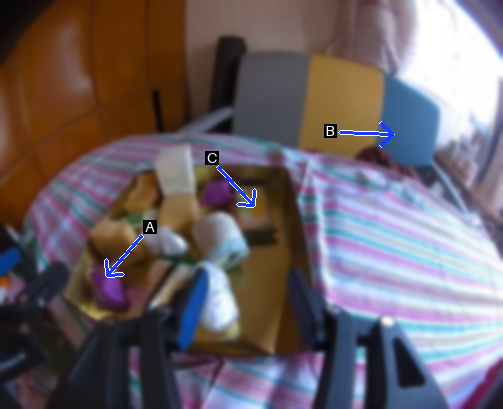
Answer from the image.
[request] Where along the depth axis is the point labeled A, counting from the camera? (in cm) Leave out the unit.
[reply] 17.9
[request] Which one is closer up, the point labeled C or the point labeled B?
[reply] point labeled C
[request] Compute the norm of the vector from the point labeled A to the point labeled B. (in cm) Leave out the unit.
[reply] 111.0
